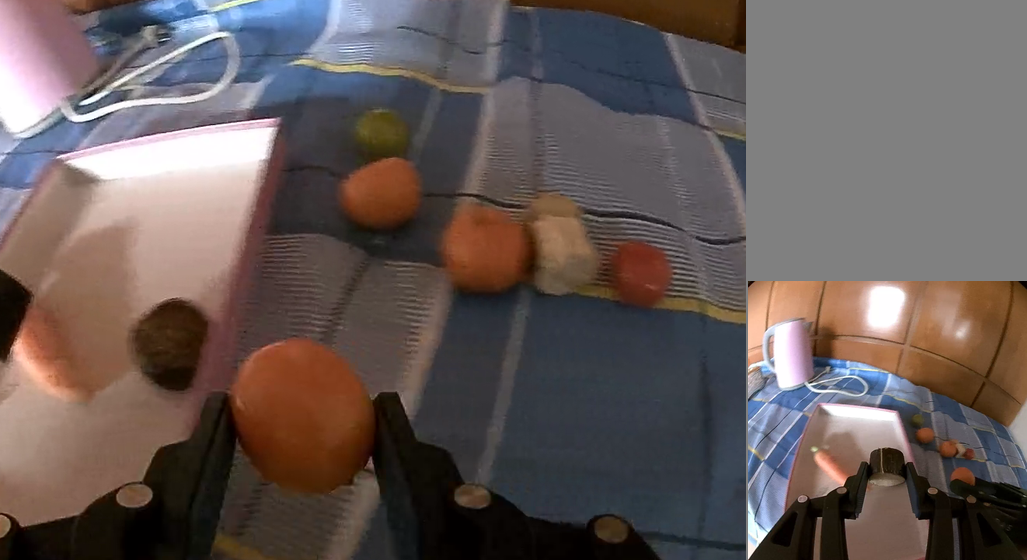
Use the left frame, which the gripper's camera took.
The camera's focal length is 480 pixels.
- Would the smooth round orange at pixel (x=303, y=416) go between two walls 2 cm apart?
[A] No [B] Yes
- A
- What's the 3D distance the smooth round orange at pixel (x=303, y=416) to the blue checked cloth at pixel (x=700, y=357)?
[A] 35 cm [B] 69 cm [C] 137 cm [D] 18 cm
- D
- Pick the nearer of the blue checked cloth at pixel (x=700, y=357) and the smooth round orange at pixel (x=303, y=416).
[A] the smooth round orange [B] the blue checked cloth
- A
